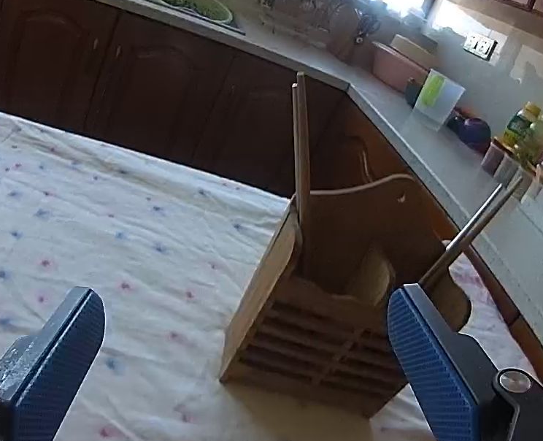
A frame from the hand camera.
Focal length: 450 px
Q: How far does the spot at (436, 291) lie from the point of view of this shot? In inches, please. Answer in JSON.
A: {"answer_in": 13.5}
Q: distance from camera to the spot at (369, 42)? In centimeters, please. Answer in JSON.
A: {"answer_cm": 165.5}
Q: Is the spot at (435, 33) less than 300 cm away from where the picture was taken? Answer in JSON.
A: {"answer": true}
